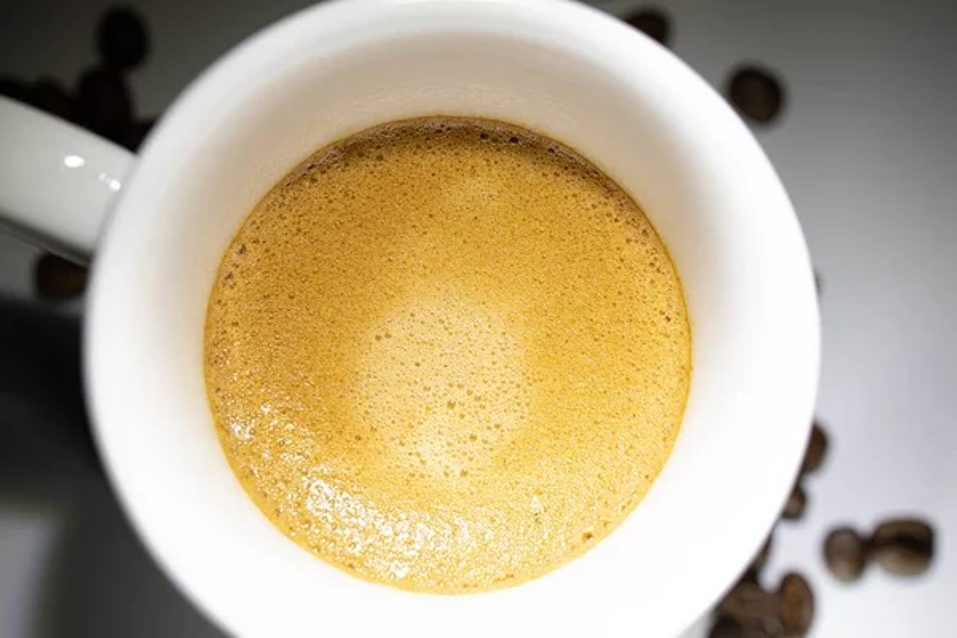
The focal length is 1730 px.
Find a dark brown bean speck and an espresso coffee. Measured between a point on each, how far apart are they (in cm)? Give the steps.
Dark brown bean speck: at (756, 94), depth ≈ 24.9 cm
Espresso coffee: at (448, 356), depth ≈ 21.1 cm
Difference in the image plane ≈ 5.7 cm
Depth difference = 24.9 - 21.1 = 3.8 cm
Total distance = √(difference in the image plane² + depth difference²) = √(5.7² + 3.8²) = 6.9 cm
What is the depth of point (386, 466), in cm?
21.1
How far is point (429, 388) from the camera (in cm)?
21.0
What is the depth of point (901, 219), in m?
0.251
